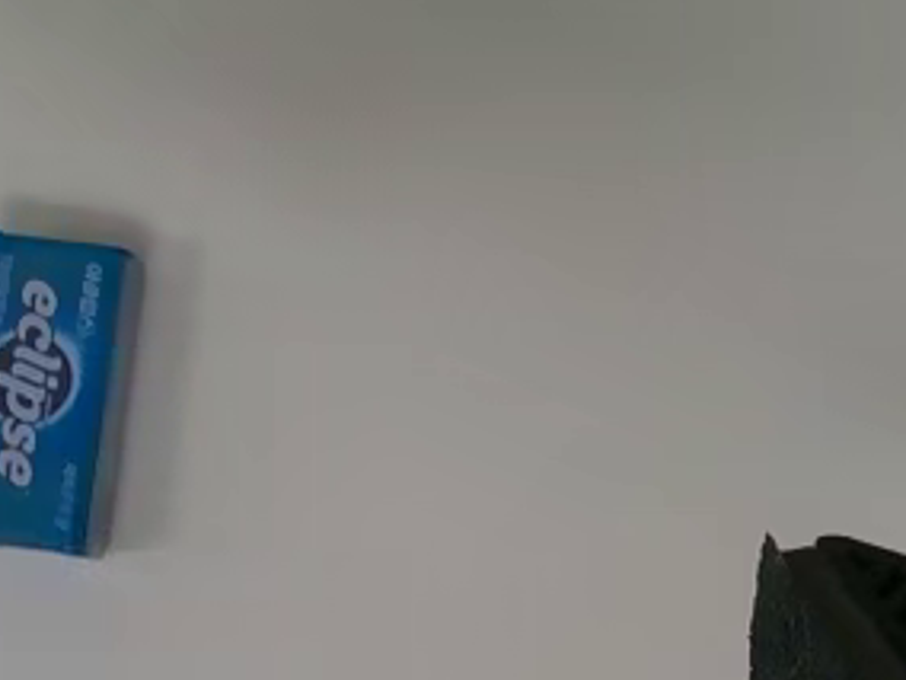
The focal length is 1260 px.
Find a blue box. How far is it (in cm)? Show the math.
Pixel: (33, 448)
Edge pixels: (20, 544), (59, 243)
Apparent size = √((59 - 20)² + (544 - 243)²) = 304 px
Real size ≈ 7.5 cm
Depth = focal length × real size / apparent size = 1260 × 7.5 / 304 = 31.1 cm
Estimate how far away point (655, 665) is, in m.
0.323
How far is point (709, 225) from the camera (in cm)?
33.0
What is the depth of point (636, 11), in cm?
33.4
